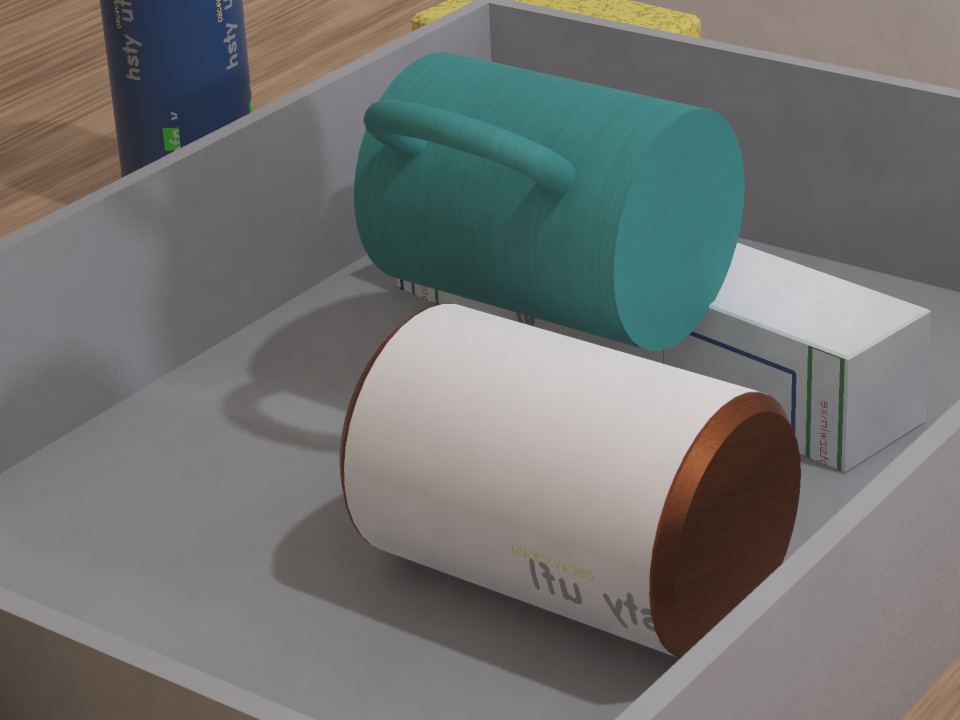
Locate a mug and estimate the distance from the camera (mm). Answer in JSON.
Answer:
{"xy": [551, 197], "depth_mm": 699}

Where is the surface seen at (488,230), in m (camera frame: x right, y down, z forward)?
(0.003, -0.039, 0.713)

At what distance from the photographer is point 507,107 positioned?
2.359 feet

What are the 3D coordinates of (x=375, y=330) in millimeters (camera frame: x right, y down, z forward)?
(-36, -10, 827)

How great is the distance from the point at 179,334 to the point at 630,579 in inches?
9.75

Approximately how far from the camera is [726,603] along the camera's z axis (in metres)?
0.637

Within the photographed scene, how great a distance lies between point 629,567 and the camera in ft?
2.004

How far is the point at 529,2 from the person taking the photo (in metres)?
1.014

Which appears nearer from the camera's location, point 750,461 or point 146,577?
point 750,461

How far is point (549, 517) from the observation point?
0.623 m

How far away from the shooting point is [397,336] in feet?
2.179

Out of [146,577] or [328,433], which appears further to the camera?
[328,433]

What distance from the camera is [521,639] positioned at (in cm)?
65.8

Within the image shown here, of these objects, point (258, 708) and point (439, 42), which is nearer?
point (258, 708)

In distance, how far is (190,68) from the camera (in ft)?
2.896

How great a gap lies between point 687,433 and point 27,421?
0.244 m

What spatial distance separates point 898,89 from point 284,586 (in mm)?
284

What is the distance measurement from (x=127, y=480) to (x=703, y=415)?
213 mm
